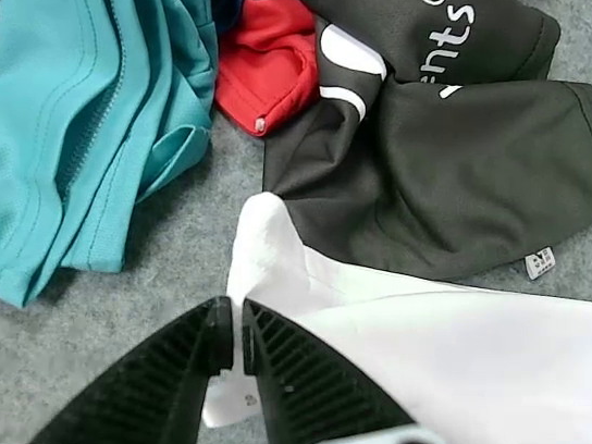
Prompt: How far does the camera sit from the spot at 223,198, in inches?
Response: I'd say 8.7 inches.

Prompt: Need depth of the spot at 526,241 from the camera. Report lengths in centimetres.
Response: Around 23.4 centimetres.

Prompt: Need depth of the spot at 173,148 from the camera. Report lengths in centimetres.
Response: Depth: 21.0 centimetres.

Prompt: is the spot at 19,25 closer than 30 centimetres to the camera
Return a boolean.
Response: True

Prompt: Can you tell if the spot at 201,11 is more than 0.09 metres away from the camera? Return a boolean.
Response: True

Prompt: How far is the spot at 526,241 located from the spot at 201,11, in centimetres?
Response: I'd say 17.7 centimetres.

